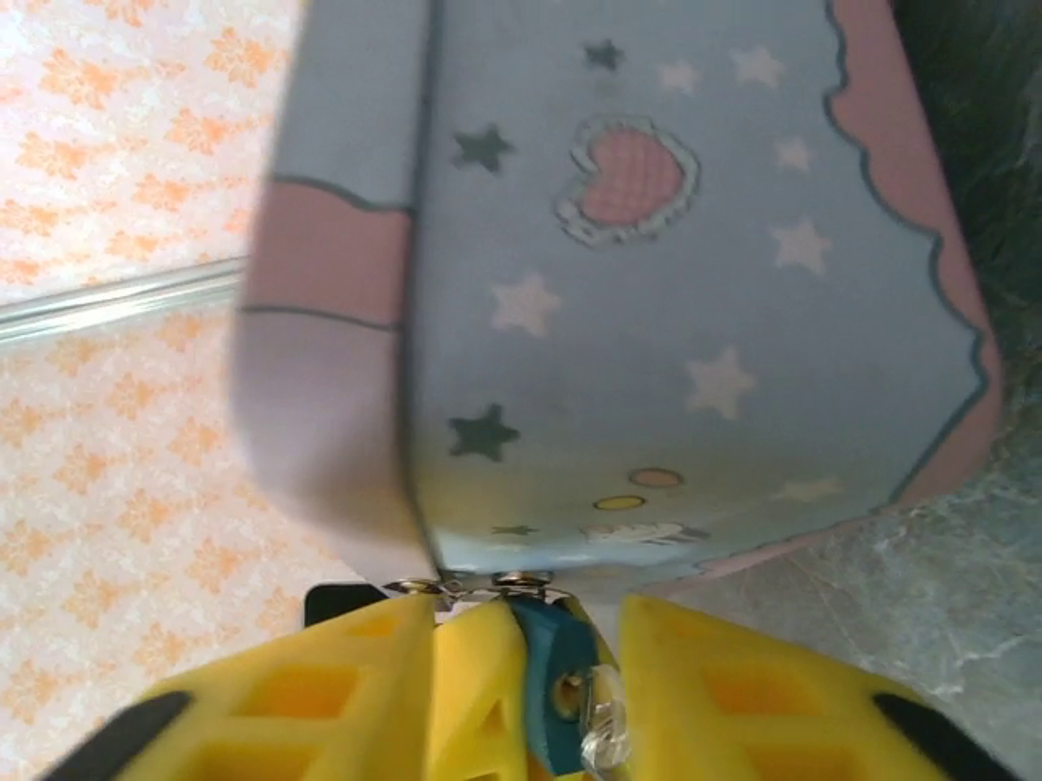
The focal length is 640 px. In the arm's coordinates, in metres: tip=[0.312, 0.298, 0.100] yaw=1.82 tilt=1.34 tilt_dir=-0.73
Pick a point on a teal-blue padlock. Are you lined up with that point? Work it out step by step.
Teal-blue padlock: at (562, 643)
Where the gripper would land if lowered straight down: (1015, 478)
Offset right in the picture ≈ 0.001 m
Offset up in the picture ≈ -0.019 m
Picture right, in the arm's axes = (cos(yaw), sin(yaw)) = (cos(1.82), sin(1.82)) = (-0.247, 0.969)
Picture up, in the arm's axes = (-sin(yaw), cos(yaw)) = (-0.969, -0.247)
Move = offset right × picture right + offset up × picture up = 0.001 × (-0.247, 0.969) + (-0.019) × (-0.969, -0.247) = (0.018, 0.006) m
New position = tip + move = (0.312, 0.298) + (0.018, 0.006) = (0.330, 0.304) m
Distance to move = √(0.018² + 0.006²) = 0.019 m
Lined up (within 0.02 m)? 0.019 < 0.02, so yes
